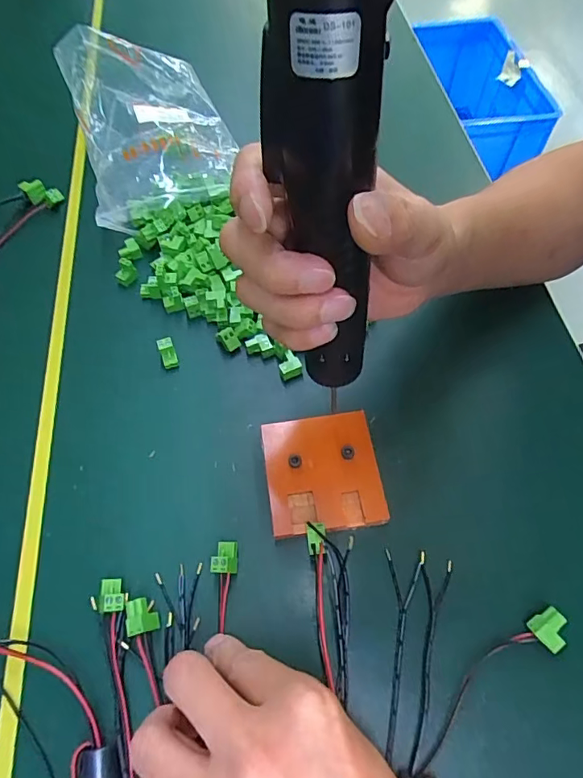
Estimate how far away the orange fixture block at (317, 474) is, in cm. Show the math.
Edge pixels: (267, 483), (378, 467)
True size: about 7.4 cm
Apparent size = sqrt((378 - 267)^2 + (483 - 467)^2) = 112 px
Focal length: about 500 px
Depth = focal length * true size / apparent size = 500 * 7.4 / 112 = 33.0 cm
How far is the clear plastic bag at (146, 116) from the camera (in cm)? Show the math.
Edge pixels: (77, 25), (130, 233)
True size: about 20.4 cm
Apparent size = sqrt((130 - 77)^2 + (233 - 25)^2) = 215 px
Depth = focal length * true size / apparent size = 500 * 20.4 / 215 = 47.4 cm
